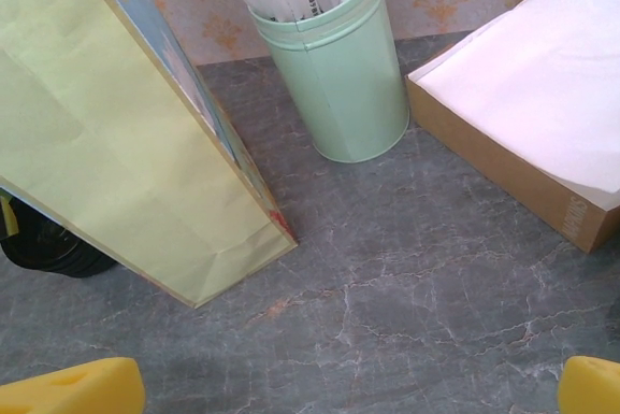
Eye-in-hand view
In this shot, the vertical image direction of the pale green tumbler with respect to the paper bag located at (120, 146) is up.
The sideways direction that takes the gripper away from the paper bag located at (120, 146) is right.
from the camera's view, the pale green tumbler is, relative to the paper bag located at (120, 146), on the right.
